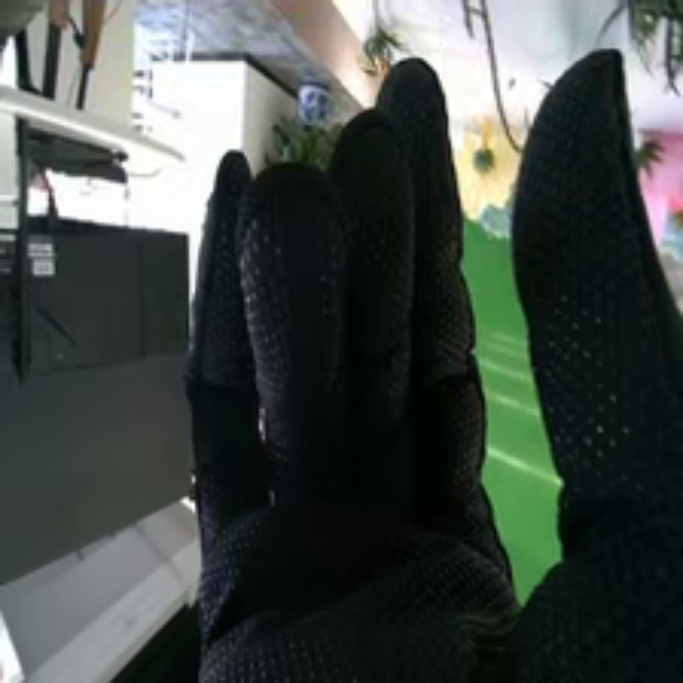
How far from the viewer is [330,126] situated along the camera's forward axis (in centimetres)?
279.6

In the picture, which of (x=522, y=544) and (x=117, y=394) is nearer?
(x=117, y=394)

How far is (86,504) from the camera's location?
66.9cm

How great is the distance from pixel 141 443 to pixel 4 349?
0.244m

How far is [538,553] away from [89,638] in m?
3.125

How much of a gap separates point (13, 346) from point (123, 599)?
2.964 metres

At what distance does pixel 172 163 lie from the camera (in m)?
0.668

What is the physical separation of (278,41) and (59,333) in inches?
93.07

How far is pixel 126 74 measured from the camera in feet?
6.843

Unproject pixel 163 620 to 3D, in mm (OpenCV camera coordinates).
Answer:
(-1531, 1335, 2883)

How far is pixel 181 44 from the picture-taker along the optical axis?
304.3 cm

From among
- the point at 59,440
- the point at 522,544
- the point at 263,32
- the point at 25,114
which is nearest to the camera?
the point at 25,114

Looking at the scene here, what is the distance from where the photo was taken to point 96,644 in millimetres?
2614

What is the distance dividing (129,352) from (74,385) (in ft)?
0.316

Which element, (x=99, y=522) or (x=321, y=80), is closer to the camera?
(x=99, y=522)

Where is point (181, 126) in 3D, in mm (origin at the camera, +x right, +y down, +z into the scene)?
(-1433, -1050, 3007)

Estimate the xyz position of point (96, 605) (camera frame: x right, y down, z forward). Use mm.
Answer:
(-2041, 1229, 2802)

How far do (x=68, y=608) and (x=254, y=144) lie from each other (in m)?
2.566

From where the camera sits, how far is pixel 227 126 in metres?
2.809

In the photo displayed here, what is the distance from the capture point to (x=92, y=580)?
2.925 meters

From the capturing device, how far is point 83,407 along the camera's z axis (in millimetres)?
649

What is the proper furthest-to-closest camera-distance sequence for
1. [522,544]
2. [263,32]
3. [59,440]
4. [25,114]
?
[263,32] > [522,544] > [59,440] > [25,114]

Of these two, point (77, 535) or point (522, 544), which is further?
point (522, 544)
